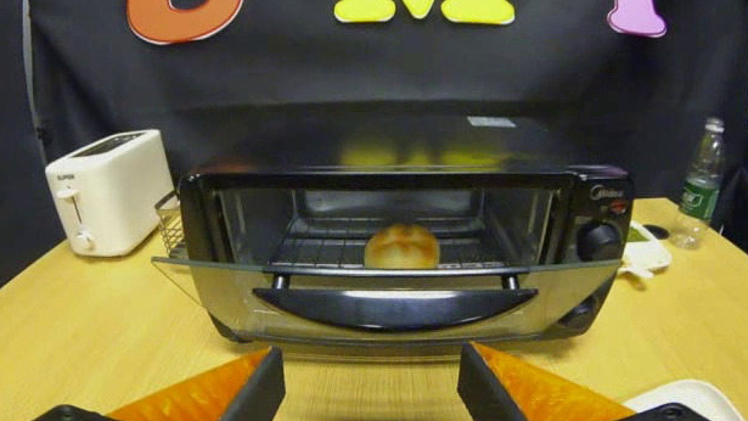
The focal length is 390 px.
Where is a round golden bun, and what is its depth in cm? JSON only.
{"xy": [401, 245], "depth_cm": 32.1}
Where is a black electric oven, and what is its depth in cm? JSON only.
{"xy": [594, 206], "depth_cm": 22.6}
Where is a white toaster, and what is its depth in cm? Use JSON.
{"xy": [107, 190], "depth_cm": 39.8}
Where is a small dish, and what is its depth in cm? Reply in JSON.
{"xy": [642, 253], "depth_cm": 39.6}
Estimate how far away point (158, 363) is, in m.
0.265
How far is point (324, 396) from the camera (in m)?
0.251
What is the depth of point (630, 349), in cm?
26.6
